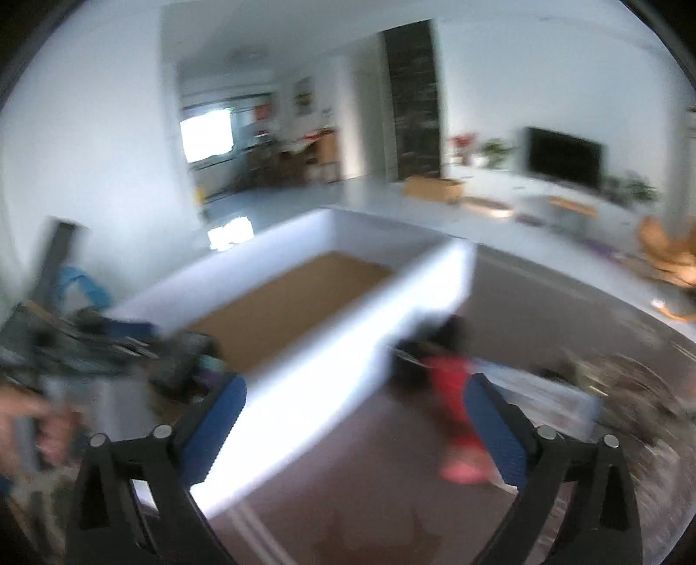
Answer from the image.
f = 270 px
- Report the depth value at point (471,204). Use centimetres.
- 246.3 cm
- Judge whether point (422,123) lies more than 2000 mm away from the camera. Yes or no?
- yes
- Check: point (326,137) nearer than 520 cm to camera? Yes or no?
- yes
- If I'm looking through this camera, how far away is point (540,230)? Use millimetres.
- 2011 mm
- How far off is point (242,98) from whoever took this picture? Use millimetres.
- 3637 mm
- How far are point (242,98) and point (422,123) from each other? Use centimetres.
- 337.4 cm
